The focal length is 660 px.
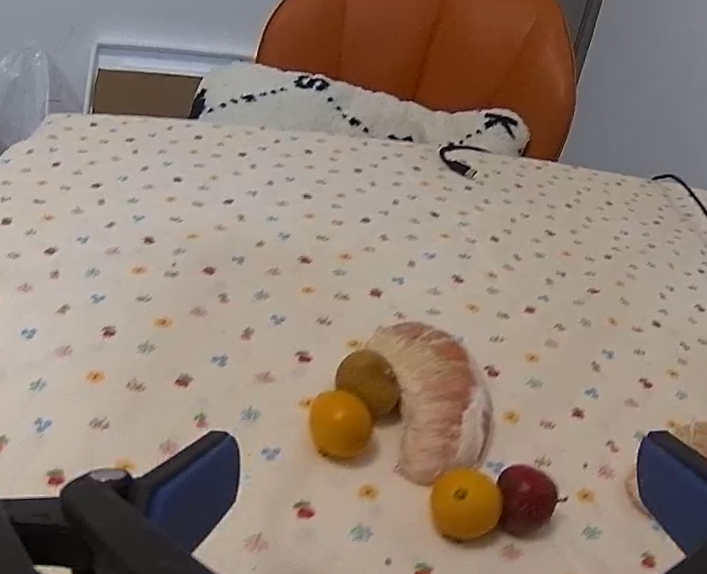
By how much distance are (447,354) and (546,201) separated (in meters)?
0.290

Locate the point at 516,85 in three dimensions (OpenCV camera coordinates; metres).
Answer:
(0.237, -0.300, 0.925)

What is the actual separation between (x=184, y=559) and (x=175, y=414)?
18.2cm

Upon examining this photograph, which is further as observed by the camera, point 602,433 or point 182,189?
point 182,189

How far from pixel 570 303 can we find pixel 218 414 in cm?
22.4

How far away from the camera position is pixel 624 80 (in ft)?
5.322

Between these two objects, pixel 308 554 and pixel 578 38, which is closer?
pixel 308 554

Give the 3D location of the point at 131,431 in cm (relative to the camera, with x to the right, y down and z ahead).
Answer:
(-8.6, 5.4, 23.8)

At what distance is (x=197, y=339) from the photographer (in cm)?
29.3

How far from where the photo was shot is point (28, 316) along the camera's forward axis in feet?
0.928

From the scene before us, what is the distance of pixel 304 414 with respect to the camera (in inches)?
10.49

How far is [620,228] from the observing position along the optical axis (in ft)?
1.672

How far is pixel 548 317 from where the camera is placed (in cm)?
36.1

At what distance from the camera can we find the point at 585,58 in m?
1.811

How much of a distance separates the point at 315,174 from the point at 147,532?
41.8cm

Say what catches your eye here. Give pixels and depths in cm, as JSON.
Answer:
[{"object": "large peeled pomelo wedge", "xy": [446, 409], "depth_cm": 25.8}, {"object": "orange", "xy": [341, 422], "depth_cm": 24.0}, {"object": "flowered tablecloth", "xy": [167, 259], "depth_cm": 34.8}, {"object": "brown-green fruit", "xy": [368, 383], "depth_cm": 26.1}, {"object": "small red fruit", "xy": [527, 498], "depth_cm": 21.9}]

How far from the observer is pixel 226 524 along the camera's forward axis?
0.211 meters

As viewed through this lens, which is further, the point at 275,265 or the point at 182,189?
the point at 182,189
